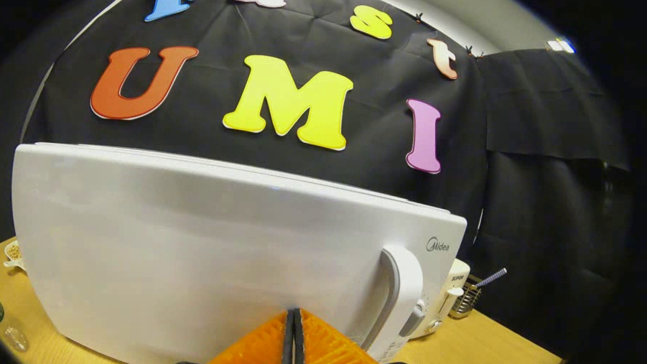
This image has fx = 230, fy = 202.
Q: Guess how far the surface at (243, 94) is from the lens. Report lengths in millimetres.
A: approximately 552 mm
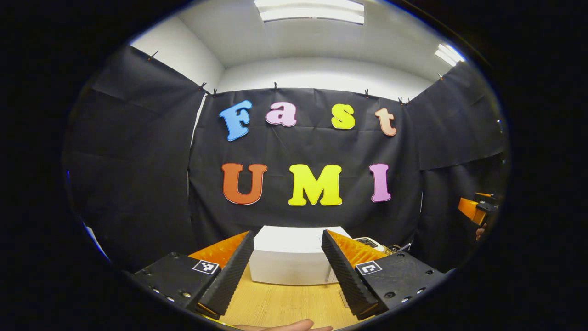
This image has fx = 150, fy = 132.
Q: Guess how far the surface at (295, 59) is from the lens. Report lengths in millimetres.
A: approximately 1509 mm
